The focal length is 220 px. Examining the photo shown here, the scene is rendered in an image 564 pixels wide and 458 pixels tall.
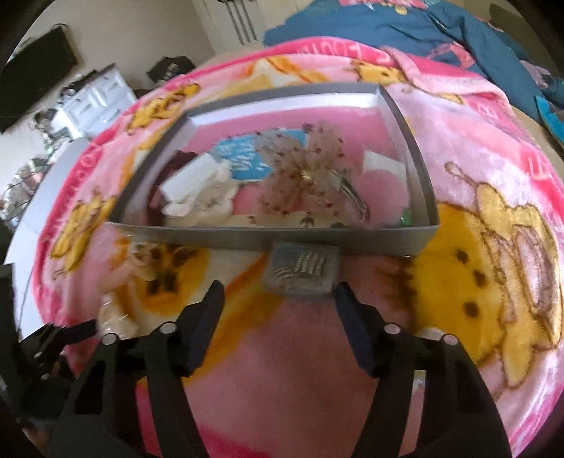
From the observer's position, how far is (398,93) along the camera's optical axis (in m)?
0.24

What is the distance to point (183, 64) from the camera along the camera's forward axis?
4.844 feet

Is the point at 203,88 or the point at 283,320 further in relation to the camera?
the point at 203,88

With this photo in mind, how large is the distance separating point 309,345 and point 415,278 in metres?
0.08

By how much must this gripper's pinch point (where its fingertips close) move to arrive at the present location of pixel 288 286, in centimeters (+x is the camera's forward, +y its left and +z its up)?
(-0.4, -0.3, 0.4)

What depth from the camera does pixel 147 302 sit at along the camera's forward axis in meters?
0.16

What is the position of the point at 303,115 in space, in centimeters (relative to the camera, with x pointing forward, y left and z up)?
(25.5, -3.1, 15.3)

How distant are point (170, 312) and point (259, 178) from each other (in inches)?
5.72

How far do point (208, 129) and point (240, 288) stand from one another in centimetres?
26.5

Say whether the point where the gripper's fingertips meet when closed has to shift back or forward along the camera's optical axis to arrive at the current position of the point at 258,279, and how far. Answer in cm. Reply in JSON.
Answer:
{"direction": "forward", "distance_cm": 2.0}

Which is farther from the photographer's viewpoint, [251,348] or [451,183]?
[451,183]

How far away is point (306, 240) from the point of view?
132 millimetres

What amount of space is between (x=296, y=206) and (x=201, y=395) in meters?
0.15

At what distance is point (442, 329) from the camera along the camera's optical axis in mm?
99

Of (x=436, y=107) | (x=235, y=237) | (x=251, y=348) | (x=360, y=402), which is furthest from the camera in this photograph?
(x=436, y=107)

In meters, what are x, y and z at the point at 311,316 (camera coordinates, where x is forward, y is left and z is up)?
(0.127, -0.019, -0.053)

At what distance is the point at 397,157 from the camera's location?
18.0 cm

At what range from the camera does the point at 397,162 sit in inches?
6.38

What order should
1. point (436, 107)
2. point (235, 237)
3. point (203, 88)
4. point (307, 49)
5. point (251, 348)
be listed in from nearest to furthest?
point (251, 348) < point (235, 237) < point (436, 107) < point (307, 49) < point (203, 88)

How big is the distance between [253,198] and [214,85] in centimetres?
44.3

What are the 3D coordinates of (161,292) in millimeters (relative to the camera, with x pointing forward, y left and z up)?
(160, 101, -52)

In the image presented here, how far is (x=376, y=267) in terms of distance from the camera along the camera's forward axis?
136 millimetres

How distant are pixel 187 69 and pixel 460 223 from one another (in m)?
2.31

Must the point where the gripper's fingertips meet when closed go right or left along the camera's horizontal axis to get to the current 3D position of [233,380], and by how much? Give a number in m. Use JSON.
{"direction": "left", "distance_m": 0.031}

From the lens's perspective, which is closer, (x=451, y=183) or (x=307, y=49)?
(x=451, y=183)

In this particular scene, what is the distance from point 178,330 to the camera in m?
0.07

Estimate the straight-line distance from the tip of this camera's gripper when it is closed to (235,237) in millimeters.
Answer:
49
